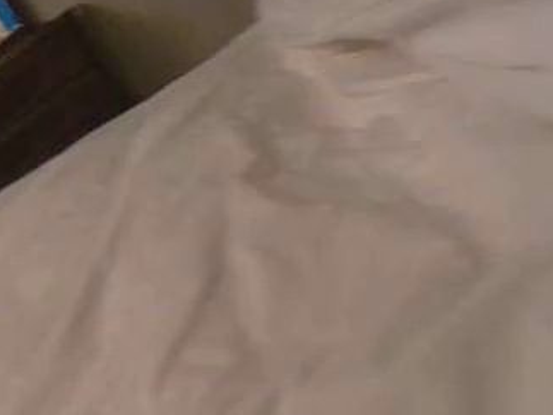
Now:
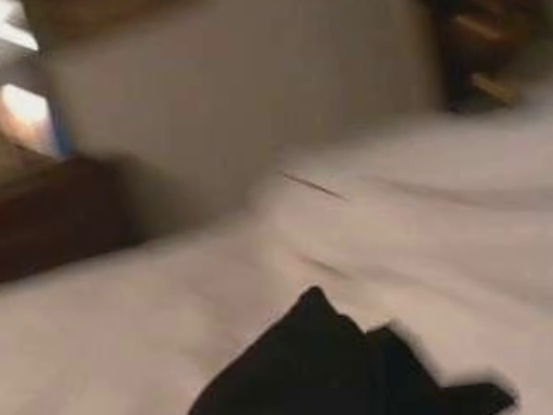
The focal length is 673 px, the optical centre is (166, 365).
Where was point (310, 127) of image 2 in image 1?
out of view
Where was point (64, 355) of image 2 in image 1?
[102, 224]
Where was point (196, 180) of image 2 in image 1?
[178, 16]
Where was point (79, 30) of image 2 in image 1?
out of view
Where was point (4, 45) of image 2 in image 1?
out of view
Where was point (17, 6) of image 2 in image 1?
out of view
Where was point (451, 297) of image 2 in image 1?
out of view
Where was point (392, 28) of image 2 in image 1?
out of view
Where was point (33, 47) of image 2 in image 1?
out of view
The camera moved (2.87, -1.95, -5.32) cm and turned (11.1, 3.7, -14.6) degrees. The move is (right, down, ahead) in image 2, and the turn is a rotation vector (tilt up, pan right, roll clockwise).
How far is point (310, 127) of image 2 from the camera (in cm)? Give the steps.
Same point in image 1: out of view, so can't triangulate
Depth ≈ 324.7 cm
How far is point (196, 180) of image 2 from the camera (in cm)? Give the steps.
Same point in image 1: (178, 16)
Lens distortion: small
Corrected for the turn = (178, 16) rotated by (-11.1, -3.7, 14.6) degrees = (201, 175)
Shift in x = 201 - 196 = 5 px, too small to triangulate
Depth ≈ 335.6 cm
